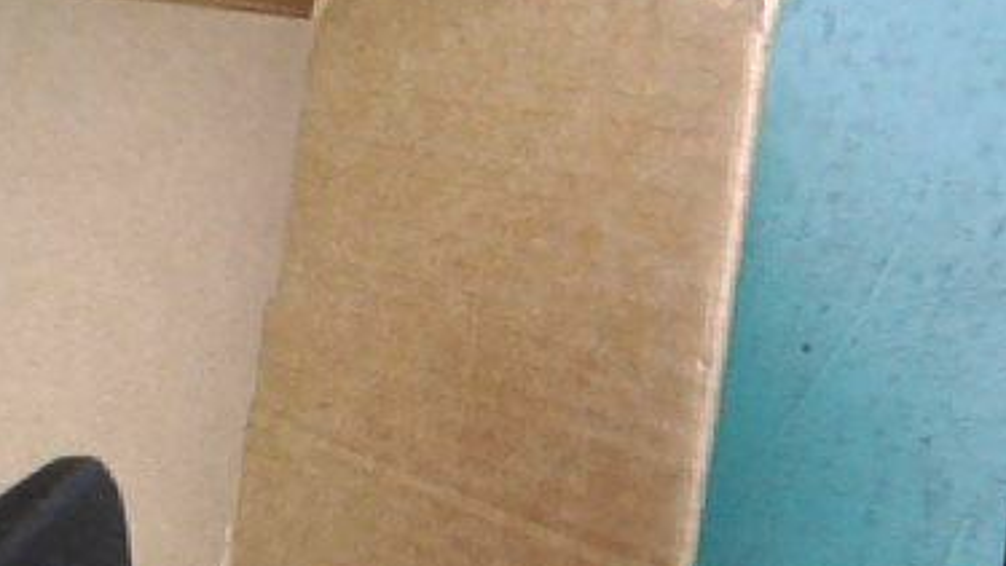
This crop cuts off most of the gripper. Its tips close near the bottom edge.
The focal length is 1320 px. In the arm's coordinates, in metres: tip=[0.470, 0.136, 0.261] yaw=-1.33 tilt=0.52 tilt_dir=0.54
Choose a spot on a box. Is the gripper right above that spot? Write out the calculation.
Box: at (114, 89)
Where the gripper would land: (672, 450)
Gap right in the picture: about -0.132 m
Gap up in the picture: about 0.081 m
Picture right, in the arm's axes = (cos(yaw), sin(yaw)) = (cos(-1.33), sin(-1.33)) = (0.238, -0.971)
Picture up, in the arm's axes = (-sin(yaw), cos(yaw)) = (0.971, 0.238)
Move = gap right * picture right + gap up * picture up = -0.132 * (0.238, -0.971) + 0.081 * (0.971, 0.238) = (0.047, 0.147) m
Target = tip + move = (0.470, 0.136) + (0.047, 0.147) = (0.517, 0.283) m
Length of the move = sqrt(0.047^2 + 0.147^2) = 0.154 m
Lined up (within 0.02 m)? 0.154 >= 0.02, so no
